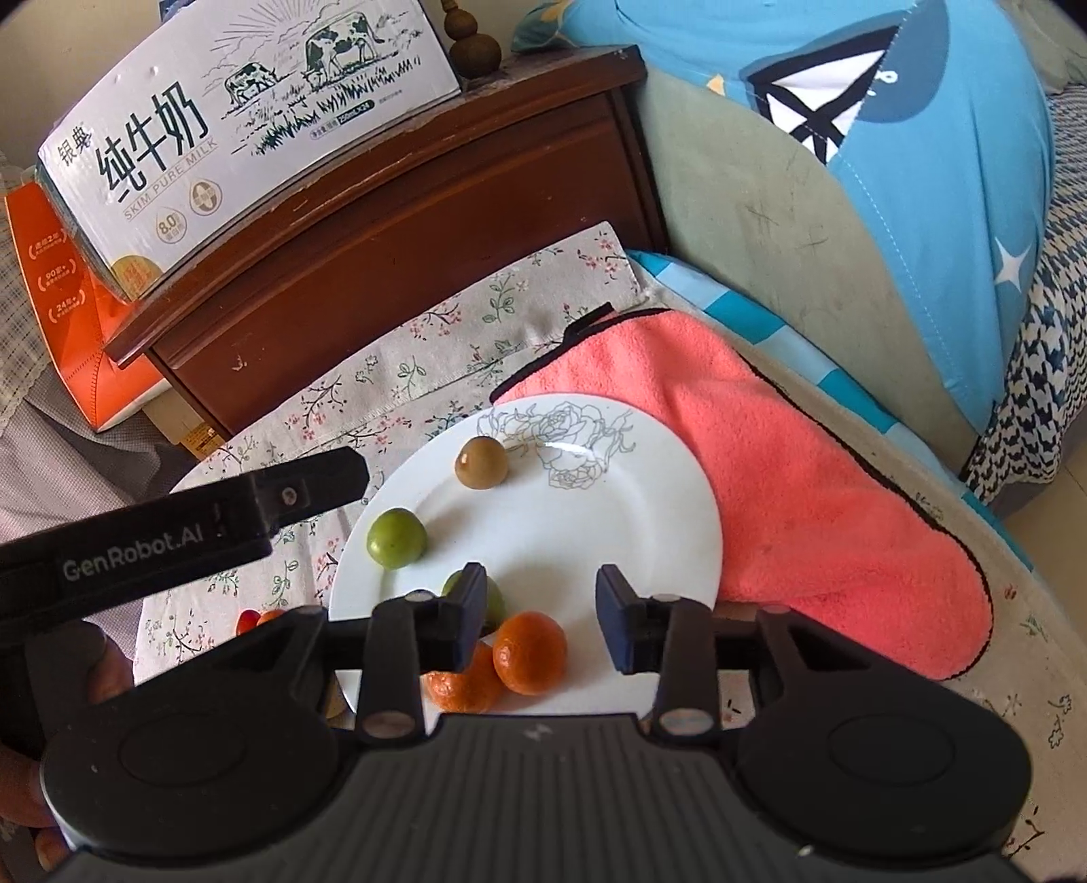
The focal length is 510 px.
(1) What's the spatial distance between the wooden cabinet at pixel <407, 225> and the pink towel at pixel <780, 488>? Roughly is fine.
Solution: 12 inches
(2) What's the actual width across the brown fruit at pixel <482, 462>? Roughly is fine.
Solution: 1 inch
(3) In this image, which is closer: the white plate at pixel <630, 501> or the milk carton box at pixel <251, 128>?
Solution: the white plate
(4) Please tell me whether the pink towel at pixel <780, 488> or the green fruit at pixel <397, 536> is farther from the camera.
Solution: the green fruit
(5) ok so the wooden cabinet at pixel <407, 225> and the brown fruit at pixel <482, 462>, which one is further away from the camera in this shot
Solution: the wooden cabinet
